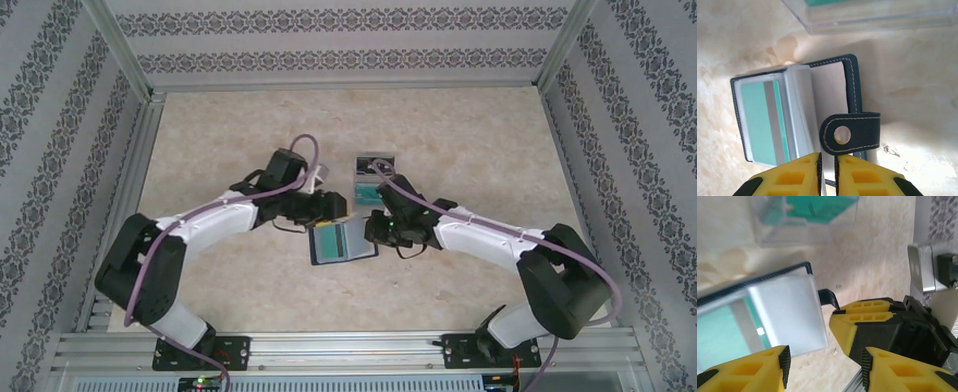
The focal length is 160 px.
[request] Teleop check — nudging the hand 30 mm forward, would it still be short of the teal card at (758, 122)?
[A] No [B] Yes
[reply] B
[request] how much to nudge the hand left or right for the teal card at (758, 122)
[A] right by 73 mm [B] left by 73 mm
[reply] B
